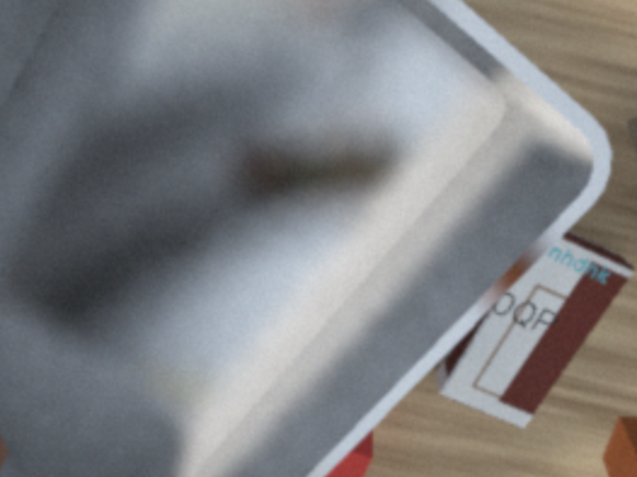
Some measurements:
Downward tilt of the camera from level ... 69°
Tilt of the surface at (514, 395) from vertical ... 90°
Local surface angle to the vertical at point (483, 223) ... 0°
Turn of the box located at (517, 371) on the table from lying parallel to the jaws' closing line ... 65°
